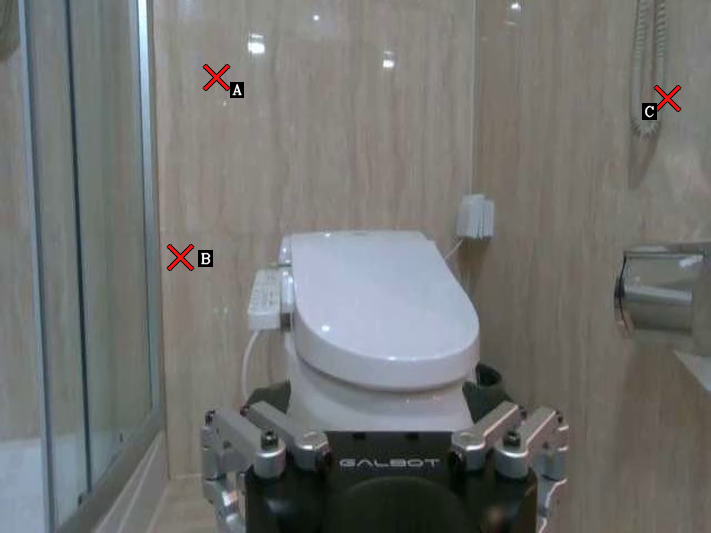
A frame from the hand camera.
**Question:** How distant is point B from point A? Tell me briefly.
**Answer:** Close to 414 millimeters.

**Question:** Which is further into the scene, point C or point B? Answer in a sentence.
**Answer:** That's point B.

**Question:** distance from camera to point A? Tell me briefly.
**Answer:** Close to 1064 millimeters.

